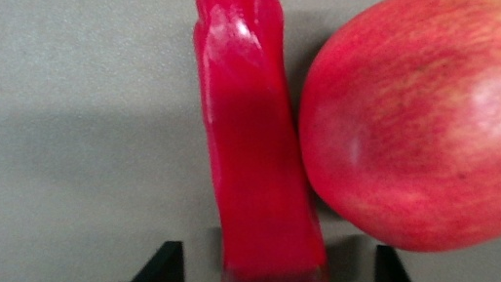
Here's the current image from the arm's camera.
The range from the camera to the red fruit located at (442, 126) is 8.3cm.
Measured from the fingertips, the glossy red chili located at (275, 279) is 3.8cm away.
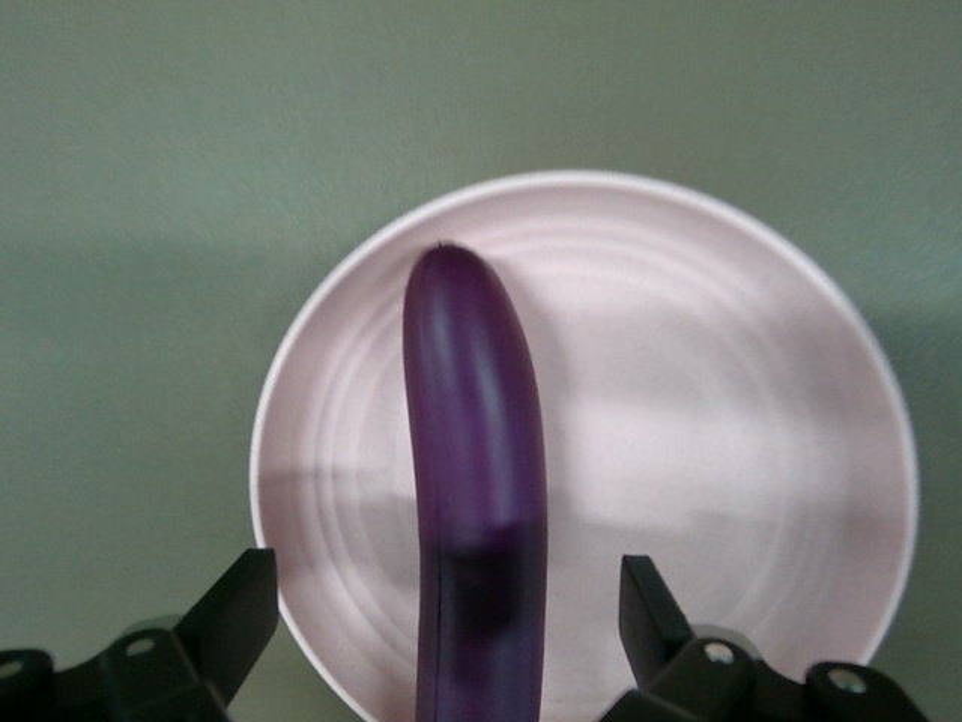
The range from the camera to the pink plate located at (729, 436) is 18.7cm.
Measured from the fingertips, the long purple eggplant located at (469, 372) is 6.2cm away.
